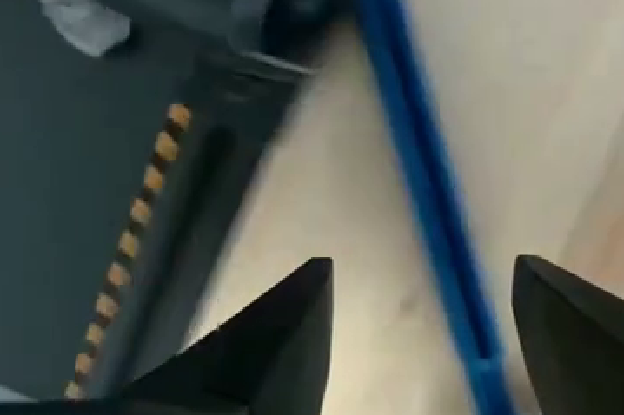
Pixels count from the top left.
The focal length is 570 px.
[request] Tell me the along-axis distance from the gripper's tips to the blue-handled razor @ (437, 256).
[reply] 13 millimetres.
